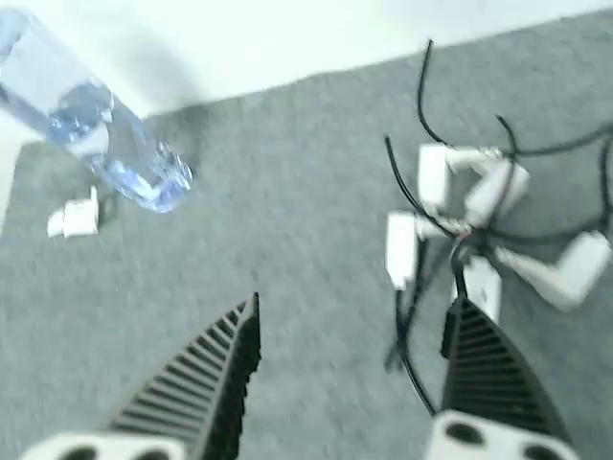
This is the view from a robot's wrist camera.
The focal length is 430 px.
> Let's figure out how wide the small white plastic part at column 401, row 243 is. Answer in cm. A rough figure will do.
About 2 centimeters.
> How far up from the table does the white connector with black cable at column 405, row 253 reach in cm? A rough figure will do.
It stands 3 centimeters high.
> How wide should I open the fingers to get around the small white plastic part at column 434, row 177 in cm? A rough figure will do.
3 centimeters or so.
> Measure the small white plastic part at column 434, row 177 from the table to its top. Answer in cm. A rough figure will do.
It stands 3 centimeters high.
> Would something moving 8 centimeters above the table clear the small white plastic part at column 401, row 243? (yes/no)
Yes
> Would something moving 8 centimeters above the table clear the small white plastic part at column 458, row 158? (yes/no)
Yes
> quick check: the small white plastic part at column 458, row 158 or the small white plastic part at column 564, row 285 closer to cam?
Pretty sure it's the small white plastic part at column 564, row 285.
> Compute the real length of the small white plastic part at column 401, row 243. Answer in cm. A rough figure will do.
Approximately 6 centimeters.
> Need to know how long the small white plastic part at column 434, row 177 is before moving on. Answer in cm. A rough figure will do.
About 5 centimeters.
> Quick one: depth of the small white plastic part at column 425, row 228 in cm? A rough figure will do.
The small white plastic part at column 425, row 228 sits about 34 centimeters away.
